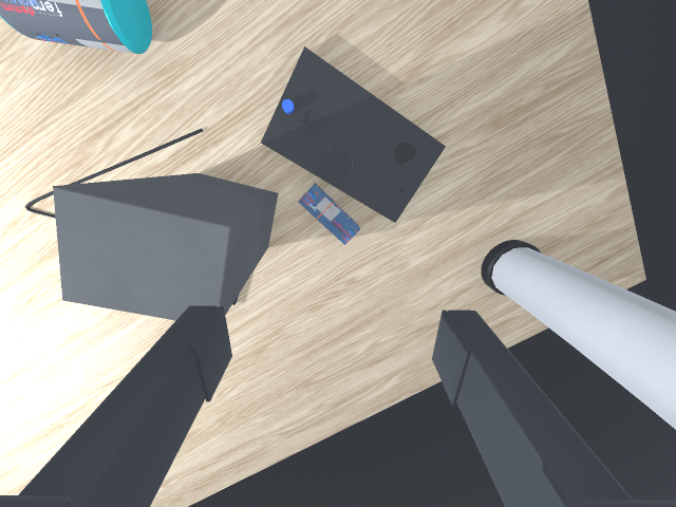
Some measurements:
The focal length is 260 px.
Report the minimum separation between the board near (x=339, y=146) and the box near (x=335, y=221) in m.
0.009 m

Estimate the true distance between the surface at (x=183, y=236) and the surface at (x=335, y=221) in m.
0.207 m

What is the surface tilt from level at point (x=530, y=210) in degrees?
0 deg

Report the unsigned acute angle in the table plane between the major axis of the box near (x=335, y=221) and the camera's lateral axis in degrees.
44 deg

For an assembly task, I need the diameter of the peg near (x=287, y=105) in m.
0.014 m

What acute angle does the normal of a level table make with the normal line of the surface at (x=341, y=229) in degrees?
0 deg

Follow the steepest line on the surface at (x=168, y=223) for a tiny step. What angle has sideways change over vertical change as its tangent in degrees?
90 deg

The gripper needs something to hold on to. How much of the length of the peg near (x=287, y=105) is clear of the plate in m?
0.013 m

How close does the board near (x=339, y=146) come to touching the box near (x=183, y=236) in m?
0.048 m

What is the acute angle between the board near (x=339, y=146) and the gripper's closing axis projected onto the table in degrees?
29 deg

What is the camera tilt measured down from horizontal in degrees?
70 deg

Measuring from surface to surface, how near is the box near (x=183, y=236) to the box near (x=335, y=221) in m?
0.031 m

